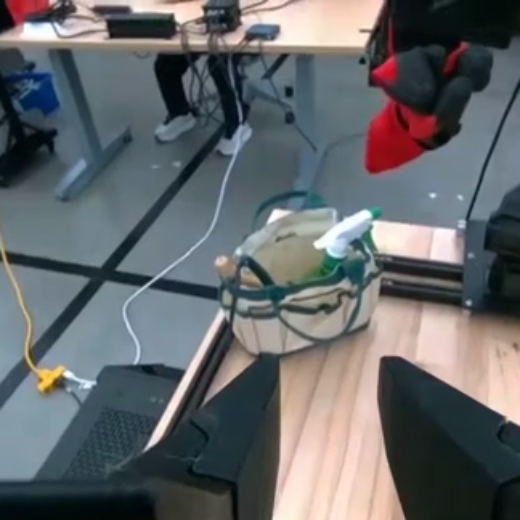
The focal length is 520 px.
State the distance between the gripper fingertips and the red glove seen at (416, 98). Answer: About 31.2 cm.
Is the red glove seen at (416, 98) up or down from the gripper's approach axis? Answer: Up.
